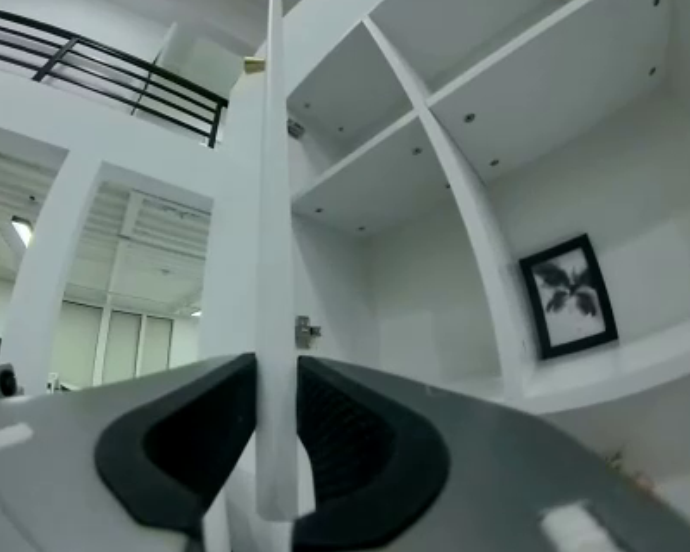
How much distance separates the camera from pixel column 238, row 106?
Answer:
62.5 inches
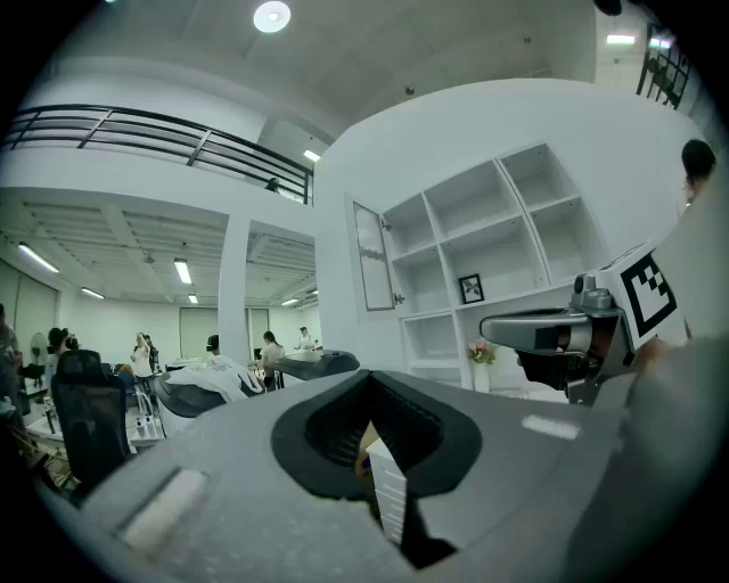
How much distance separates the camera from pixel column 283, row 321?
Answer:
218.8 inches
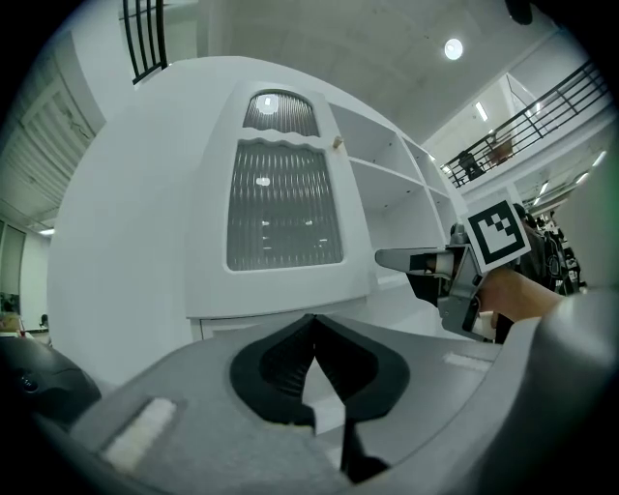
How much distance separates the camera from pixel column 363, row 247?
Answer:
9.7 inches
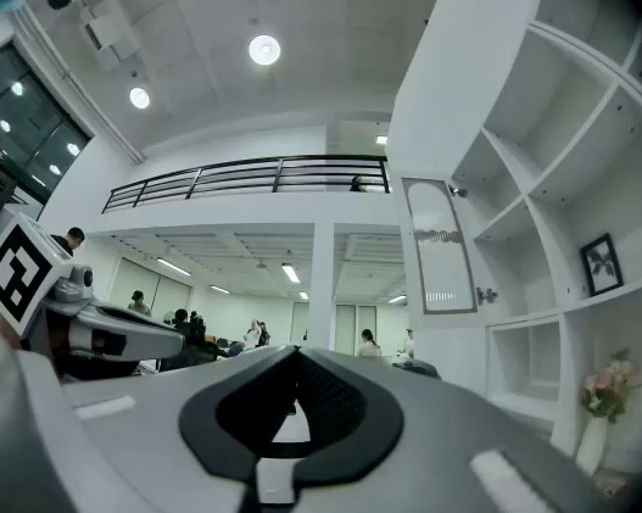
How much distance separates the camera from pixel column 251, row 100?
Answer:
111.1 inches
